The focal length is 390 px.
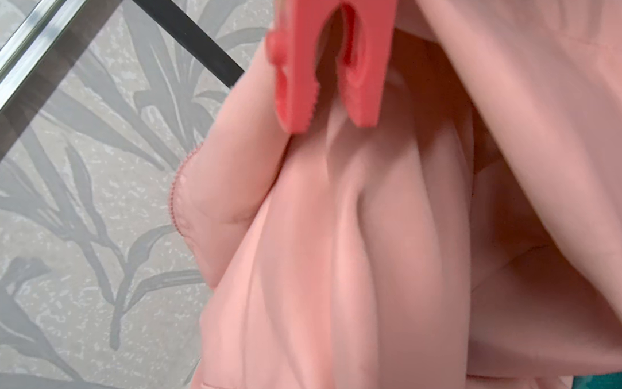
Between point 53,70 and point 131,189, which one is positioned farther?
point 131,189

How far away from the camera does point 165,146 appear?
60.4 centimetres

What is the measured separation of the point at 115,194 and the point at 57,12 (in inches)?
8.17

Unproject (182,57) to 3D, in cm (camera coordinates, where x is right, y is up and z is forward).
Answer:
(-17.9, 18.1, 60.8)

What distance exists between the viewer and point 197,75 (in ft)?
2.03

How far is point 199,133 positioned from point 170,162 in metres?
0.06

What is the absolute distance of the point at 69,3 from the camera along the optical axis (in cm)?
51.3

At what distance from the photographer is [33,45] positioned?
500mm

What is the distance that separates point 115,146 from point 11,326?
9.70 inches

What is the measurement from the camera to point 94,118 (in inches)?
22.02

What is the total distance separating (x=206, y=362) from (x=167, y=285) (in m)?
0.51

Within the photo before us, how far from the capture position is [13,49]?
492mm

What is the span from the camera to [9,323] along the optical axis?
0.53 metres

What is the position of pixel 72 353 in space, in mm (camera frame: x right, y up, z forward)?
(-320, -205, 561)

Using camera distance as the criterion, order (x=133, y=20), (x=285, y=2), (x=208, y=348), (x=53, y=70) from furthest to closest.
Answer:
1. (x=133, y=20)
2. (x=53, y=70)
3. (x=208, y=348)
4. (x=285, y=2)

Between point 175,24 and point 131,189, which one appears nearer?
point 175,24

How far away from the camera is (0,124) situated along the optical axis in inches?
20.24

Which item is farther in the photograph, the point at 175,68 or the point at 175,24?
the point at 175,68

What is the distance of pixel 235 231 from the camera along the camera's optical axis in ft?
0.46

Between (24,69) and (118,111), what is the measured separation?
4.04 inches

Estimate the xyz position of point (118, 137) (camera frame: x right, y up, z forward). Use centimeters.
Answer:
(-25.5, 6.9, 57.4)

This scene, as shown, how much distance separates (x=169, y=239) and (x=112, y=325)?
0.445 feet

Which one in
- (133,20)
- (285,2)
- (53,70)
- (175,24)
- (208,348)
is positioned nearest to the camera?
(285,2)
